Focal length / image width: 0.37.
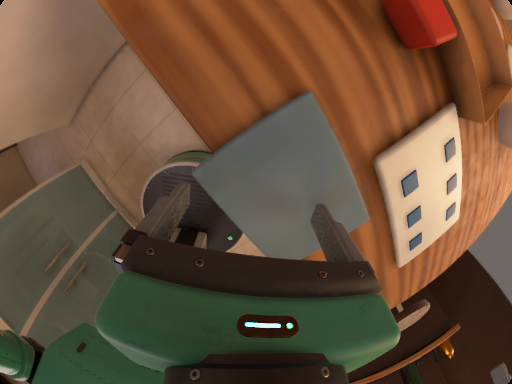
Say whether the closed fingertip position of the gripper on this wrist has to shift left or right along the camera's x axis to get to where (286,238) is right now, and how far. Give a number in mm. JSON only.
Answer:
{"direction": "right", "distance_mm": 36}

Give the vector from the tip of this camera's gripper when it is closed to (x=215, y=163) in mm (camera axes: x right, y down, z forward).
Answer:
(-33, -35, -1)

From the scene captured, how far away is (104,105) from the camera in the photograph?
2.812 feet

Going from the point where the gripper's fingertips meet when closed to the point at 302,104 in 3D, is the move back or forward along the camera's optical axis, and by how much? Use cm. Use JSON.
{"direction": "back", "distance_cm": 2.2}

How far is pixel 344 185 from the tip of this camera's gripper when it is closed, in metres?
0.092

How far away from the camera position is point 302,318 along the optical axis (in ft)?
0.169

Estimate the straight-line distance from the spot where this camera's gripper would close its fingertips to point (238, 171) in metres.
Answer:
0.031

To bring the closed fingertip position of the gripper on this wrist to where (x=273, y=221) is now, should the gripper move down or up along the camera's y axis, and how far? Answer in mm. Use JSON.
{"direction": "down", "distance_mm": 20}

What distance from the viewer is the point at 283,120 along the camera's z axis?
14.8cm

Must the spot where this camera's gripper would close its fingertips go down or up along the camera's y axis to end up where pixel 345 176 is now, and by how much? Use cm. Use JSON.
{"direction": "up", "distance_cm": 2.5}

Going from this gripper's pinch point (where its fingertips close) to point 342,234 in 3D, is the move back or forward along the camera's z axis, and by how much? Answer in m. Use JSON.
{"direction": "back", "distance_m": 0.040}

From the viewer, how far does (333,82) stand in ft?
0.458

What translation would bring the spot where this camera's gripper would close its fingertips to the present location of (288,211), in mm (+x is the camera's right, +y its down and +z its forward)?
(35, 9, 22)

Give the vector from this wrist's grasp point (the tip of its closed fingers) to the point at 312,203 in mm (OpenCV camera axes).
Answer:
(58, 1, 19)

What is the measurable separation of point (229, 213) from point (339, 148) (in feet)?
0.400

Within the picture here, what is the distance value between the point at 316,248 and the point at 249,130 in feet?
0.498

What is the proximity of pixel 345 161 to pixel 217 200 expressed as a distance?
127mm

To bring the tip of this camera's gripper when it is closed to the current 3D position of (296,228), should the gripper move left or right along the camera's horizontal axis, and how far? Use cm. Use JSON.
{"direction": "right", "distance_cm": 4.5}

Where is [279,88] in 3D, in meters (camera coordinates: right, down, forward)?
(0.020, -0.087, 0.143)

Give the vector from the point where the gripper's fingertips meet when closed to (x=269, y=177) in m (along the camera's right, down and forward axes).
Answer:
(0.014, -0.023, 0.006)
